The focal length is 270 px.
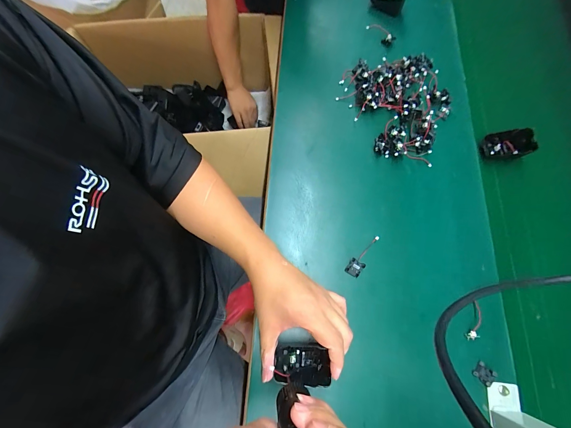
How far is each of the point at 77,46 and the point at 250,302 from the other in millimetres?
808

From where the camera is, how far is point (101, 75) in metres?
0.261

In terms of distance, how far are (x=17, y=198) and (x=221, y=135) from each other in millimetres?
456

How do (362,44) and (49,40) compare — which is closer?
(49,40)

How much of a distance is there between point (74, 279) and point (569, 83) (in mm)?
1811

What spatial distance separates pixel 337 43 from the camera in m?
0.552

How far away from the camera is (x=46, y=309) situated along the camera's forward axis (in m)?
0.187

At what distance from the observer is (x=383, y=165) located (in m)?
0.443

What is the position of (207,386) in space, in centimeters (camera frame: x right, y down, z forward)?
(-13.5, 29.9, 46.3)

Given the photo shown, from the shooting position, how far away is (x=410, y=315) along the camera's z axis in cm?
36.9

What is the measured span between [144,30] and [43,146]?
0.747 meters

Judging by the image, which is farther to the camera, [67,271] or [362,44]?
[362,44]

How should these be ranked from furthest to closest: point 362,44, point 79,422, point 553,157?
point 553,157
point 362,44
point 79,422

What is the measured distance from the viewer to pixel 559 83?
1.173 m

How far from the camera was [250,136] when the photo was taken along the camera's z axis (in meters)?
0.594

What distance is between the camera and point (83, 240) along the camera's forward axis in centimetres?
22.5

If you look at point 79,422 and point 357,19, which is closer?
point 79,422

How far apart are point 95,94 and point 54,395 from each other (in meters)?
0.263

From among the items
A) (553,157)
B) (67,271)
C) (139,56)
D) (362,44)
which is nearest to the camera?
(67,271)

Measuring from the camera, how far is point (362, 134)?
45.9cm

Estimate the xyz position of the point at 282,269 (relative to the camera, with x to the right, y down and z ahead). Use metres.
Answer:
(-0.004, 0.071, 0.340)

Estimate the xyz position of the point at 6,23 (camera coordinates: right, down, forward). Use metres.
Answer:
(-0.192, -0.131, 0.184)

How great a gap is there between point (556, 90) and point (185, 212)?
1683 millimetres
